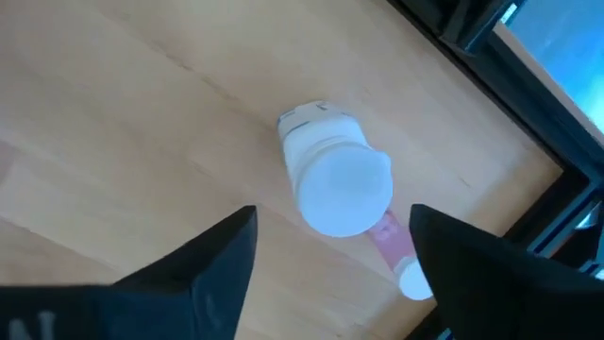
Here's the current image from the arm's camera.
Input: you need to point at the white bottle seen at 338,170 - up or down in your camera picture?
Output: Up.
